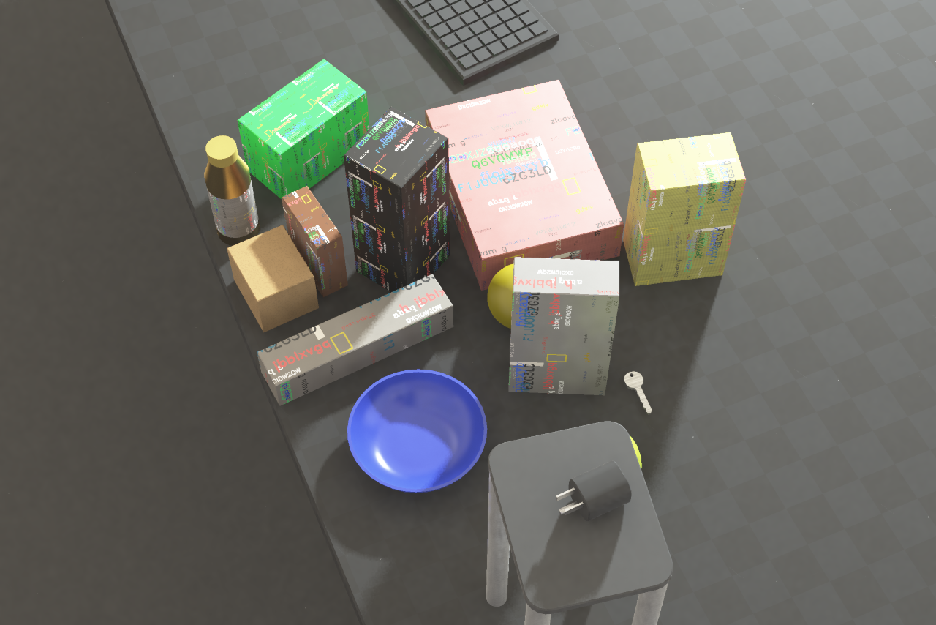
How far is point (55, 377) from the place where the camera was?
221.6cm

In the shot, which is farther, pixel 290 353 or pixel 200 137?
pixel 200 137

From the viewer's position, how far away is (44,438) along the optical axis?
2159 millimetres

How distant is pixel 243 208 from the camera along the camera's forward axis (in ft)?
4.980

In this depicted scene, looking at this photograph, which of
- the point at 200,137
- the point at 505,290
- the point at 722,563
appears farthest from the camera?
the point at 200,137

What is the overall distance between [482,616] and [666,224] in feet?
1.366

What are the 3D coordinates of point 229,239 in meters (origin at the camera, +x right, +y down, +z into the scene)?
(-0.248, -0.076, 1.555)

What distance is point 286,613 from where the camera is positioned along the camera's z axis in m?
2.011

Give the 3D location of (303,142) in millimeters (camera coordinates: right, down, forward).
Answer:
(-170, -176, 1543)

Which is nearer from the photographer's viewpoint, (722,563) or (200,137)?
(722,563)

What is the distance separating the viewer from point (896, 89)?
1684mm

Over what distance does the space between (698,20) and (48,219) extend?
1.148 m

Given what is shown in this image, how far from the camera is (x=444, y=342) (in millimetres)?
1498

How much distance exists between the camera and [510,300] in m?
1.457

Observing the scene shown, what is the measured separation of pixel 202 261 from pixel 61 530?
484mm

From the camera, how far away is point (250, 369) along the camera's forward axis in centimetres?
222.4

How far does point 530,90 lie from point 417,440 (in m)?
0.419

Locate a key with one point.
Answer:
(637, 386)
